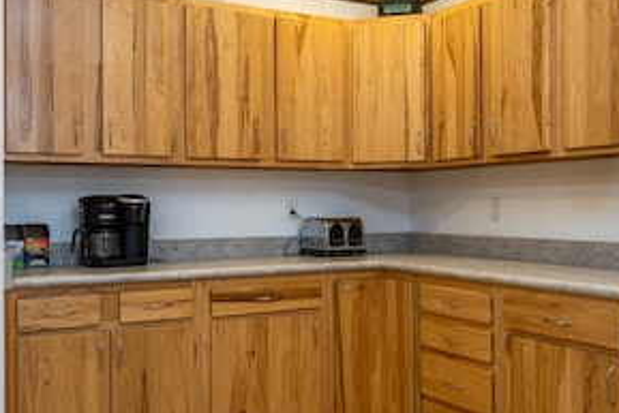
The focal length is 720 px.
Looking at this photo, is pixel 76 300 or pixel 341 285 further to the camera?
pixel 341 285

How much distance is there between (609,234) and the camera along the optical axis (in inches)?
121

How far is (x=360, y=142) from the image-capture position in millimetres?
3803

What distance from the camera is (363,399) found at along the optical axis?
11.5ft

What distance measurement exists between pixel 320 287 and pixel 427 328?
21.2 inches

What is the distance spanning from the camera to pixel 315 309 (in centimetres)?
342

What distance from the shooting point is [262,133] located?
359cm

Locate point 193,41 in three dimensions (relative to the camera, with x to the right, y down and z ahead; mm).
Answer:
(-542, -779, 3420)

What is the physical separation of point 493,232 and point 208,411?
5.54 ft

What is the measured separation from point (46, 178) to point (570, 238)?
2445mm

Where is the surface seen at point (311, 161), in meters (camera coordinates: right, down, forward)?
(0.02, -0.23, 3.73)

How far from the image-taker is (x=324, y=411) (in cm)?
343

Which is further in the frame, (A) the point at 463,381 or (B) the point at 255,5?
(B) the point at 255,5

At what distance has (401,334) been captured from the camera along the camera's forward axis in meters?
3.47

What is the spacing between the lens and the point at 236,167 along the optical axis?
3.66 m

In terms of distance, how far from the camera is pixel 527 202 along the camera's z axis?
351cm

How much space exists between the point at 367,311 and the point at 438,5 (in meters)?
1.87

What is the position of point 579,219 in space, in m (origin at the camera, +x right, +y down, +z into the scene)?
(1.23, 0.06, 3.23)

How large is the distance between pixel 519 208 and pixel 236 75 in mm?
1545

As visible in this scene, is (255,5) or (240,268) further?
(255,5)

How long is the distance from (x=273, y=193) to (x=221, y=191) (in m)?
0.30
